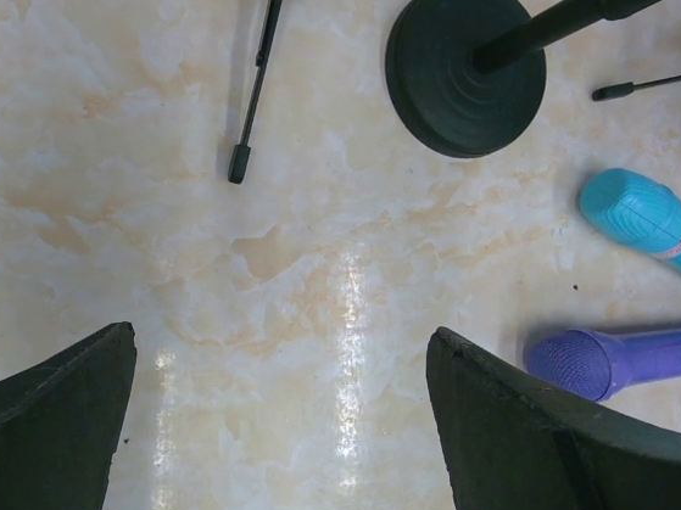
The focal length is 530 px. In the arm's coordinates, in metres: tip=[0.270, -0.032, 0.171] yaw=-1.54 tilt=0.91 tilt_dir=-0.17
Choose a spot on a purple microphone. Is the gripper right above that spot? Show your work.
Purple microphone: pixel (595, 363)
Going straight down, the gripper lands at: (205, 309)
Error right in the picture ≈ 0.234 m
Error up in the picture ≈ -0.033 m
Picture right, in the arm's axes = (cos(yaw), sin(yaw)) = (cos(-1.54), sin(-1.54)) = (0.031, -1.000)
Picture up, in the arm's axes = (-sin(yaw), cos(yaw)) = (1.000, 0.031)
Move = error right × picture right + error up × picture up = 0.234 × (0.031, -1.000) + (-0.033) × (1.000, 0.031) = (-0.026, -0.235) m
New position = tip + move = (0.270, -0.032) + (-0.026, -0.235) = (0.244, -0.267) m
Length of the move = √((-0.026)² + (-0.235)²) = 0.236 m
Lined up (within 0.02 m)? 0.236 ≥ 0.02, so no
